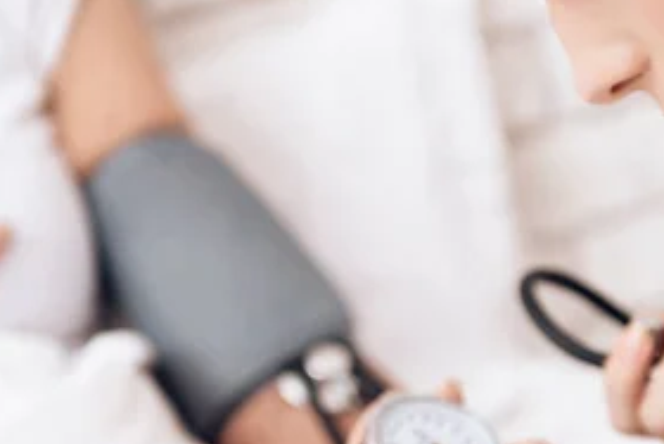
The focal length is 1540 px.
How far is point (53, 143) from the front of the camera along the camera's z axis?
43.9 inches

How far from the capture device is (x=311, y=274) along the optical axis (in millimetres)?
1043

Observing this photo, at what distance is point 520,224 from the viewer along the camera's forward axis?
1.30m

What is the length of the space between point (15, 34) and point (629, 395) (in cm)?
56

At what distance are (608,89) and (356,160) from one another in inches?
21.6

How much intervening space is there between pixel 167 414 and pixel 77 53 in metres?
0.30

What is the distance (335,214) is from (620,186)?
0.27 meters

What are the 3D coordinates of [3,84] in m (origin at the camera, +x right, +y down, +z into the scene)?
(-0.23, -0.10, 1.11)

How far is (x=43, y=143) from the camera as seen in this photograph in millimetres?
1100

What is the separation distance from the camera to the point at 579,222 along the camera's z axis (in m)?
1.31

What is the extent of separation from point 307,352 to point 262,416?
0.05m

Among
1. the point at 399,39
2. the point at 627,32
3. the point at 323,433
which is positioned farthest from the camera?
the point at 399,39

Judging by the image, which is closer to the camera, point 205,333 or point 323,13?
point 205,333

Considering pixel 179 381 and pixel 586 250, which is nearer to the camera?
pixel 179 381

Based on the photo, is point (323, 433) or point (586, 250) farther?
point (586, 250)

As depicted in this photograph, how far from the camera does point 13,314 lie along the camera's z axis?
1.06 m

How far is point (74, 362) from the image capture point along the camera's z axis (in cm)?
101

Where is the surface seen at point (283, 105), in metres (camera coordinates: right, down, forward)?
(-0.04, -0.09, 1.19)

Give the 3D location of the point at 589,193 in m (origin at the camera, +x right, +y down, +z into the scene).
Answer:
(0.22, -0.02, 1.30)

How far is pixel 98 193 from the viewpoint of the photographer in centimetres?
110

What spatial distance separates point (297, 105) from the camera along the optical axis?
1.19 meters

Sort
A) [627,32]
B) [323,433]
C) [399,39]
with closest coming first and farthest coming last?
[627,32], [323,433], [399,39]

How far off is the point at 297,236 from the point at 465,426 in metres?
0.47
